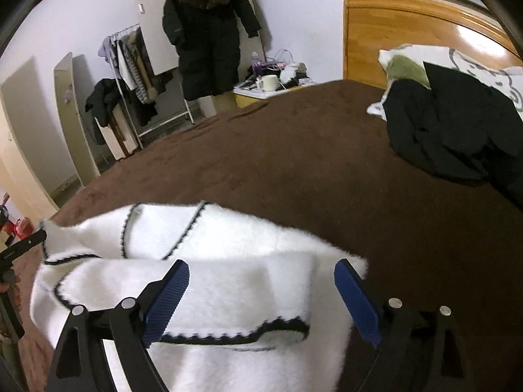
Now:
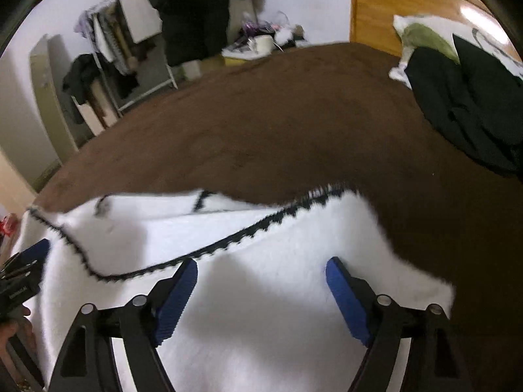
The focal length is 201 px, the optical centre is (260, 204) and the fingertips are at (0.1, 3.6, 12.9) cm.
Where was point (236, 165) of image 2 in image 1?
[230, 188]
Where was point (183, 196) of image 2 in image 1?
[192, 207]
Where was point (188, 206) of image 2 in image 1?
[191, 213]
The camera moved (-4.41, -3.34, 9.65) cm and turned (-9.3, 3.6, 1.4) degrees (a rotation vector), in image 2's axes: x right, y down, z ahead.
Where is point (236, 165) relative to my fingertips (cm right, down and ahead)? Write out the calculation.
In image 1: (230, 188)
Lens distortion: small
With the camera's turn undone = (230, 188) rotated by (9.3, -3.6, -1.4) degrees = (215, 155)
Parallax in x = 215 − 236 = -21 px
Pixels from centre = 215 − 260 = -45 px
Depth = (focal length × move right − pixels from centre × move ahead) ÷ parallax = (201 × (-4.41) − (-45) × 9.65) ÷ (-21) = (-886.41 − (-434.25)) ÷ (-21) = -452.16 ÷ (-21) = 21.5 cm
Right of the camera = (x − centre x) × depth ÷ focal length = (236 − 260) × 21.5 ÷ 201 = -2.6 cm
Down from the camera = (y − centre y) × depth ÷ focal length = (165 − 204) × 21.5 ÷ 201 = -4.2 cm
Offset = (right, down, depth) − fingertips = (-2.6, -4.2, 21.5) − (0.1, 3.6, 12.9) = (-2.7, -7.8, 8.6) cm
Would closing now pinch that exact spot? no
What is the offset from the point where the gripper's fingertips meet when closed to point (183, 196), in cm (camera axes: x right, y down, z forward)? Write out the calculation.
In image 1: (192, 207)
Lens distortion: small
With the camera's turn undone = (192, 207) rotated by (9.3, -3.6, -1.4) degrees = (176, 176)
Parallax in y = 176 − 196 = -20 px
Pixels from centre = 176 − 204 = -28 px
Depth = (focal length × move down − pixels from centre × move ahead) ÷ parallax = (201 × (-3.34) − (-28) × 9.65) ÷ (-20) = (-671.34 − (-270.2)) ÷ (-20) = -401.14 ÷ (-20) = 20.1 cm
Right of the camera ≈ -8.1 cm
Down from the camera ≈ -0.8 cm
Offset = (right, down, depth) − fingertips = (-8.1, -0.8, 20.1) − (0.1, 3.6, 12.9) = (-8.2, -4.4, 7.2) cm
Would closing now pinch that exact spot? no
